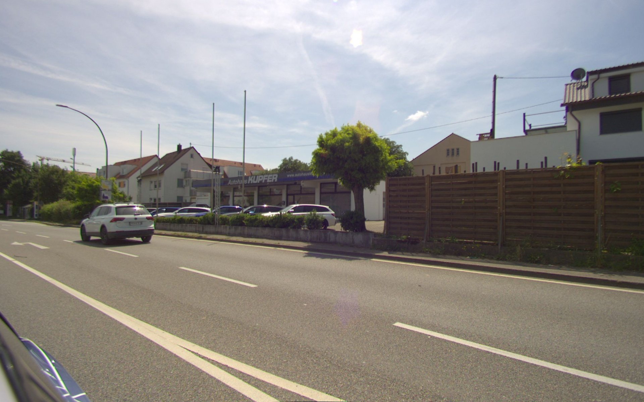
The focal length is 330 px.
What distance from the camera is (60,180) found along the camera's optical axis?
56.9 meters

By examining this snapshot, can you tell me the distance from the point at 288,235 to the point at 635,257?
10202mm

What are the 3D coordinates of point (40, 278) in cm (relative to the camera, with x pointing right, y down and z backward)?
(-595, 165, -719)

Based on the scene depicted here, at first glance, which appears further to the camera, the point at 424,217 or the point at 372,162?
the point at 372,162

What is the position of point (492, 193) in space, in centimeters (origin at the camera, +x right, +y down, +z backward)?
(444, -16, -845)

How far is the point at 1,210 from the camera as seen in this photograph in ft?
236

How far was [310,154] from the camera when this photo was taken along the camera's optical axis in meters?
12.5

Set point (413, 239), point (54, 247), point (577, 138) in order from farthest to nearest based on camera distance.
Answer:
1. point (577, 138)
2. point (54, 247)
3. point (413, 239)

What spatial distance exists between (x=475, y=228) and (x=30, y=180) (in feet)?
267

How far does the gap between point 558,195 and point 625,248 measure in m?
1.55

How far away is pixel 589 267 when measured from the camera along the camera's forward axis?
6.83 metres

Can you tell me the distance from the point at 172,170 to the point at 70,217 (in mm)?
22391

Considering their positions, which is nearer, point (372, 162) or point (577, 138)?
point (372, 162)

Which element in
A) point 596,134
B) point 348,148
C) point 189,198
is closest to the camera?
point 348,148

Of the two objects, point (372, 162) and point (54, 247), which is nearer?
point (372, 162)

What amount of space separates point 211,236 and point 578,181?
1445 centimetres

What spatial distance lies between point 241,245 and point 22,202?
243 ft

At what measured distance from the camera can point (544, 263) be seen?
7.32 meters

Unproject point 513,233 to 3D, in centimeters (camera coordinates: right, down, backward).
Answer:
(474, 79, -807)

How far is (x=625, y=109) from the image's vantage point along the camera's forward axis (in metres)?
17.3

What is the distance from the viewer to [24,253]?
38.1 ft

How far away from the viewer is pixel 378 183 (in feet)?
41.4

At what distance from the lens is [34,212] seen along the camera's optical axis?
5856 centimetres
